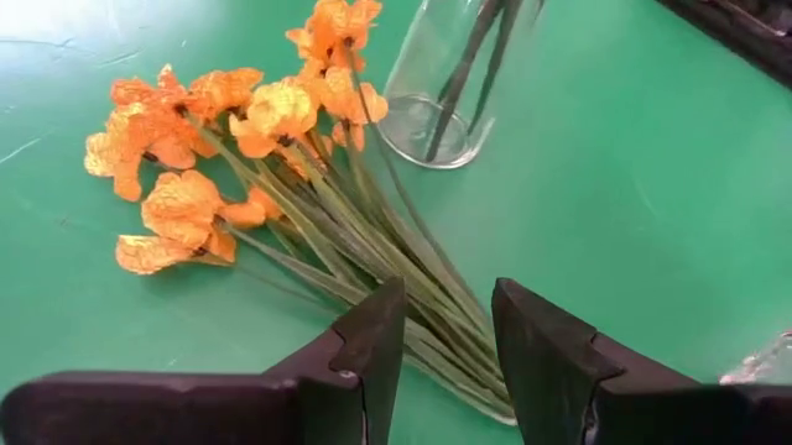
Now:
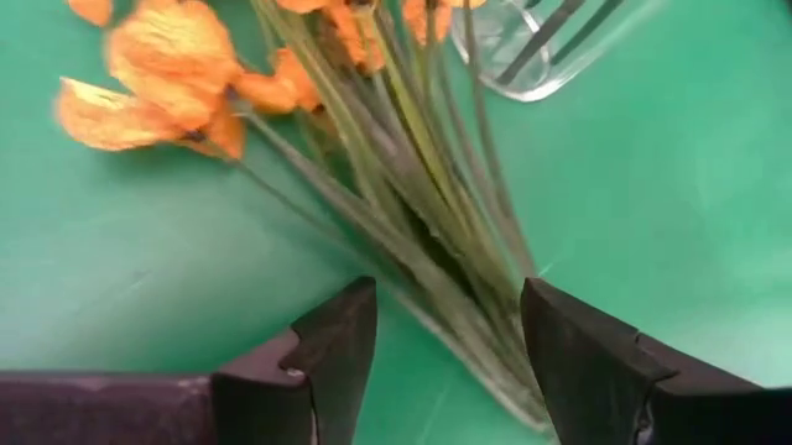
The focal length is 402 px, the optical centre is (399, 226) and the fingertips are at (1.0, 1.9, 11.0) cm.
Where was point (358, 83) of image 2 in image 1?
[310, 193]
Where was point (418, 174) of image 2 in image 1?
[364, 247]
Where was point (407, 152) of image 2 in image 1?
[352, 233]
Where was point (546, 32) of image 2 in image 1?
[449, 107]
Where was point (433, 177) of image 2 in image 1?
[374, 246]
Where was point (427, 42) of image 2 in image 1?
[351, 154]
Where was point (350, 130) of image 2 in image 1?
[304, 223]
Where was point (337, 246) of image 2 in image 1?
[320, 312]
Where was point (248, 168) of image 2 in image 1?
[243, 268]
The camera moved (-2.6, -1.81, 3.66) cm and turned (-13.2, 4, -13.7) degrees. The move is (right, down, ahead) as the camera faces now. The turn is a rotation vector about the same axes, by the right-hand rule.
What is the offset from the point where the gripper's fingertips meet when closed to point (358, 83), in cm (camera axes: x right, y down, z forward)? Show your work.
Match in image 1: (310, 193)
Lens distortion: small
Corrected for the turn = (310, 193) rotated by (13.2, -4, 13.7) degrees = (297, 70)
Parallax in x = 297 − 358 = -61 px
Pixels from centre = 297 − 399 = -102 px
Depth = (focal length × move right − pixels from centre × move ahead) ÷ parallax = (402 × (-2.6) − (-102) × 3.66) ÷ (-61) = (-1045.2 − (-373.32)) ÷ (-61) = -671.88 ÷ (-61) = 11.0 cm
Right of the camera = (x − centre x) × depth ÷ focal length = (358 − 399) × 11.0 ÷ 402 = -1.1 cm
Down from the camera = (y − centre y) × depth ÷ focal length = (83 − 226) × 11.0 ÷ 402 = -3.9 cm
Offset = (right, down, depth) − fingertips = (-1.1, -3.9, 11.0) − (1.0, 1.9, 11.0) = (-2.1, -5.8, 0.0) cm
Would the fingertips close on that exact spot? no
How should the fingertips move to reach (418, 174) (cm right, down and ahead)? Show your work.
Match in image 1: (364, 247)
Lens distortion: small
Corrected for the turn = (364, 247) rotated by (13.2, -4, 13.7) degrees = (342, 142)
Parallax in x = 342 − 418 = -76 px
Pixels from centre = 342 − 399 = -57 px
Depth = (focal length × move right − pixels from centre × move ahead) ÷ parallax = (402 × (-2.6) − (-57) × 3.66) ÷ (-76) = (-1045.2 − (-208.62)) ÷ (-76) = -836.58 ÷ (-76) = 11.0 cm
Right of the camera = (x − centre x) × depth ÷ focal length = (418 − 399) × 11.0 ÷ 402 = 0.5 cm
Down from the camera = (y − centre y) × depth ÷ focal length = (174 − 226) × 11.0 ÷ 402 = -1.4 cm
Offset = (right, down, depth) − fingertips = (0.5, -1.4, 11.0) − (1.0, 1.9, 11.0) = (-0.5, -3.3, 0.0) cm
Would the fingertips close on that exact spot? no
